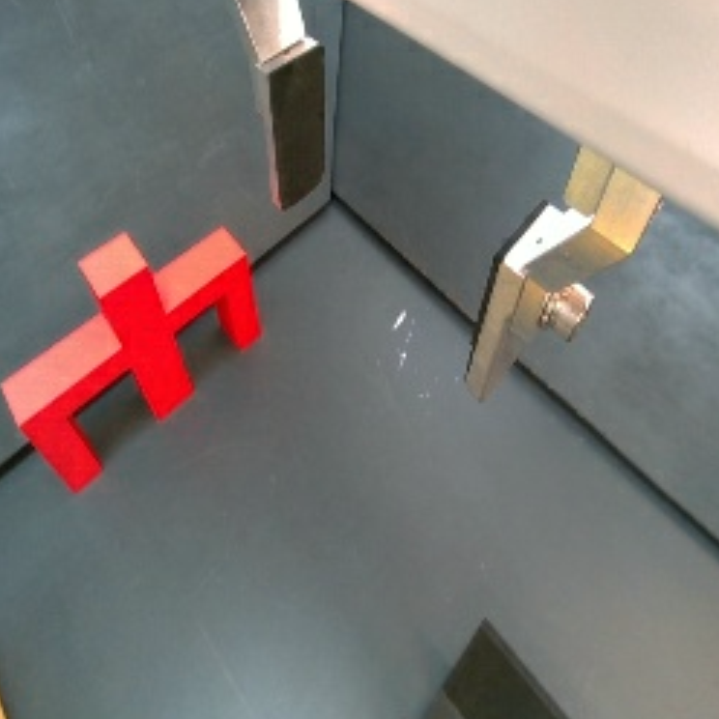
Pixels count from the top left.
Comparing pixel (169, 24) with pixel (598, 537), the nearer to the camera is pixel (598, 537).
Looking through the camera, pixel (360, 639) is about 26.6 cm away.
Of the two, pixel (366, 453) and pixel (505, 343), the farther is pixel (366, 453).
The camera sees pixel (560, 665) at a depth of 26.1 cm.
